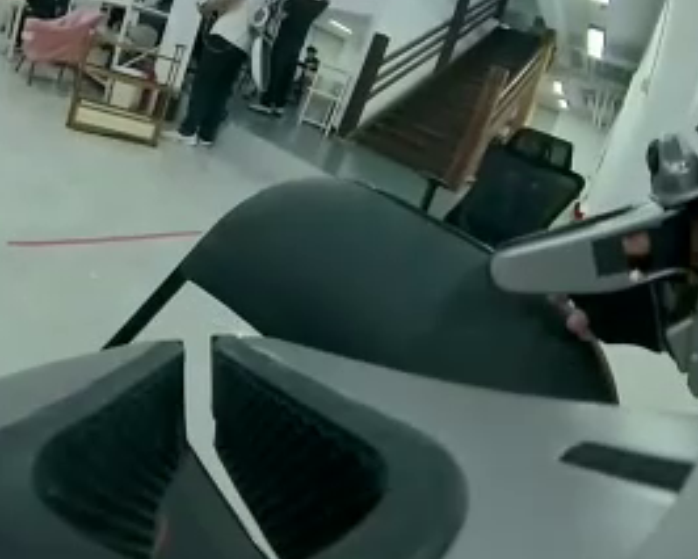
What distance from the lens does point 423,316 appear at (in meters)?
0.35

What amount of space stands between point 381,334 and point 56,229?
1449mm

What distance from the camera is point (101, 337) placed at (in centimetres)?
103.1

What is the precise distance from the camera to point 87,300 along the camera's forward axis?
1099 millimetres

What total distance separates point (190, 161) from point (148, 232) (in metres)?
1.19

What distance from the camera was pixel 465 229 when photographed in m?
2.14

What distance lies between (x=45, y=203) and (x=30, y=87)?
7.210ft

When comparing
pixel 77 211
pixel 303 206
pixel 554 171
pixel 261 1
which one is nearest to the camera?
pixel 303 206

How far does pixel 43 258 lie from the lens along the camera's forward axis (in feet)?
3.62

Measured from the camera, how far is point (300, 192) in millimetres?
416

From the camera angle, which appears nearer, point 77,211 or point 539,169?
point 77,211

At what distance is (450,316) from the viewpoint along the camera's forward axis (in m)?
0.34

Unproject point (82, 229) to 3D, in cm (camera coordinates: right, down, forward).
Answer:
(-104.3, -14.5, 134.8)

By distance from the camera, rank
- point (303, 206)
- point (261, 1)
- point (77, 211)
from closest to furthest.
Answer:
point (303, 206) < point (77, 211) < point (261, 1)

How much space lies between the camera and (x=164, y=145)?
2622 millimetres

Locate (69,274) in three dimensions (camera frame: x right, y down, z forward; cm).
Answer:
(-91.0, 3.7, 113.2)

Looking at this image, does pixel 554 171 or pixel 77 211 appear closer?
pixel 77 211

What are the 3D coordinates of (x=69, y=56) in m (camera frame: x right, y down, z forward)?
(-2.449, -1.931, 2.545)

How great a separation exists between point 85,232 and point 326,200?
1.37 m

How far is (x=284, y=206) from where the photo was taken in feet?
1.37

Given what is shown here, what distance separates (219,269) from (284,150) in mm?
2571

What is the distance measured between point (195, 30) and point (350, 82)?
194.0 cm
